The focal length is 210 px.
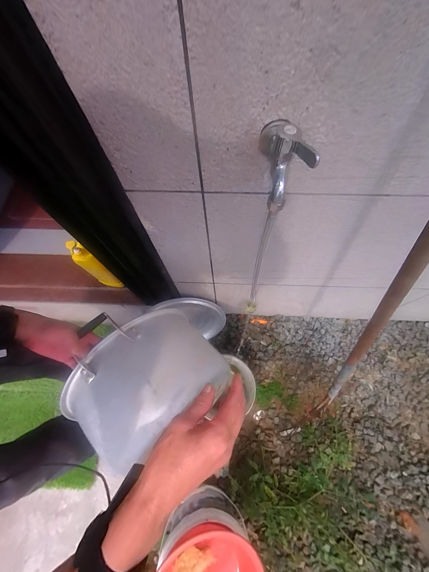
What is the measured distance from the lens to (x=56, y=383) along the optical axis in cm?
97.3

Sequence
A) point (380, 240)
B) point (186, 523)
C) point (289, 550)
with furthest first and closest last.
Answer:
point (289, 550) → point (186, 523) → point (380, 240)

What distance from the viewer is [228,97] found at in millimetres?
267

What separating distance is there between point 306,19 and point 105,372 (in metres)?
0.575

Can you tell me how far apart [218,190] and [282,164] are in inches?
6.18

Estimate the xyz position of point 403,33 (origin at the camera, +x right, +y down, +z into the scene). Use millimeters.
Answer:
(183, -242, 207)

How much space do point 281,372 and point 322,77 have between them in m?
1.092

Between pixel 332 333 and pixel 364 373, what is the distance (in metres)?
0.248

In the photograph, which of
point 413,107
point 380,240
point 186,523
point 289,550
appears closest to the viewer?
point 413,107

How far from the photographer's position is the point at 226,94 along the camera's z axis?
265 millimetres

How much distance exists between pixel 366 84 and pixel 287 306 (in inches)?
31.57

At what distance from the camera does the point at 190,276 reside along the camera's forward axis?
28.63 inches

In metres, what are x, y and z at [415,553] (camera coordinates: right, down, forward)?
(0.799, 1.063, 0.757)

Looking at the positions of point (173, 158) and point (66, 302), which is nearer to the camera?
point (173, 158)

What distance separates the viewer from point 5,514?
77.4 centimetres

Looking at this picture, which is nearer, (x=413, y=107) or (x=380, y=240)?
(x=413, y=107)

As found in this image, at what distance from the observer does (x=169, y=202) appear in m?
0.431

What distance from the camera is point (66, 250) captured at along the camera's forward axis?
1244 mm

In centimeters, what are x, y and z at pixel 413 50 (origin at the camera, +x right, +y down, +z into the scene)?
(20.3, -23.7, 21.6)

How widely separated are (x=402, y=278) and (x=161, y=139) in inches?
15.95

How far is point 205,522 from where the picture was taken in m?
0.636

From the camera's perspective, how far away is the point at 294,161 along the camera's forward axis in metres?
0.334
